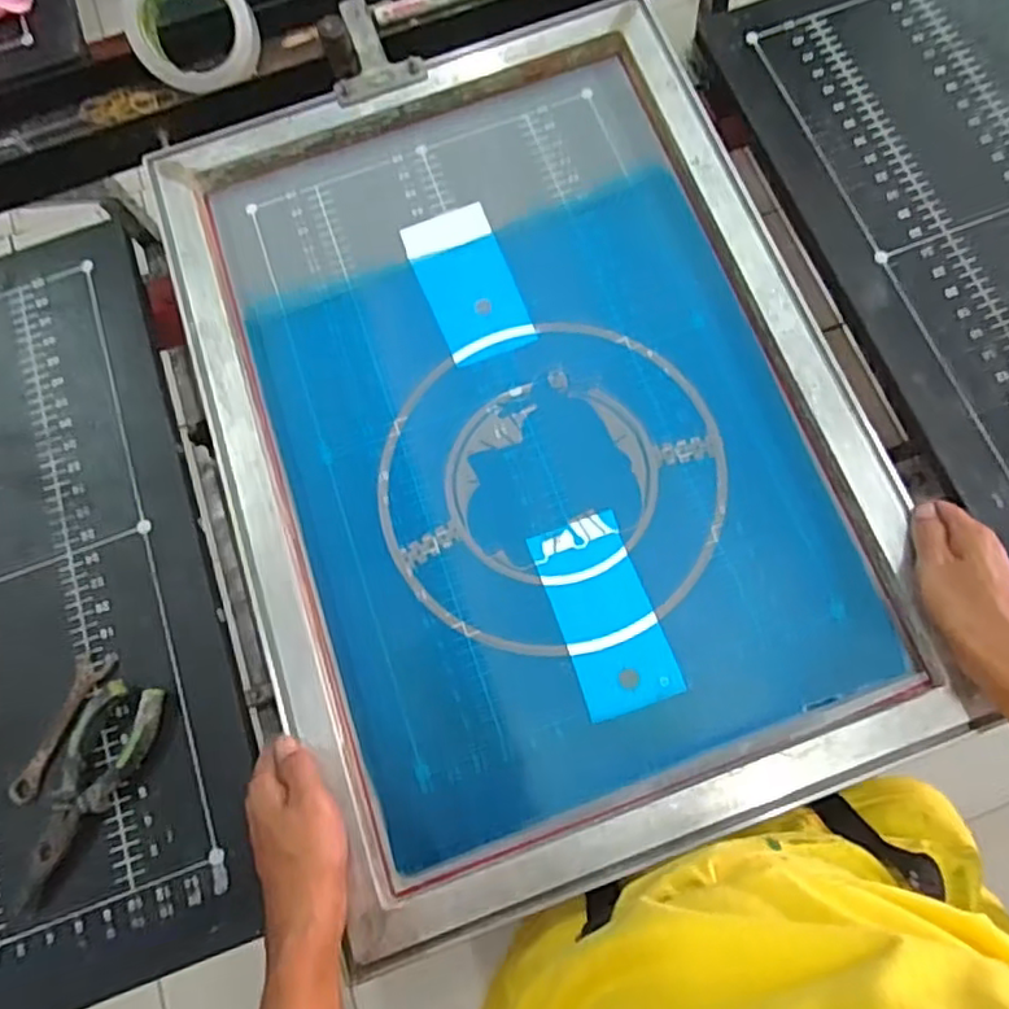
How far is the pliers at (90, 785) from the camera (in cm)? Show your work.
Opposite edges: (144, 688), (15, 923)
Real span parallel to the image plane ≈ 18.5 cm
Span in the image = √((144 - 15)² + (923 - 688)²) = 268 px
Focal length ≈ 740 px
Distance = focal length × real span / span in the image = 740 × 18.5 / 268 = 51.1 cm
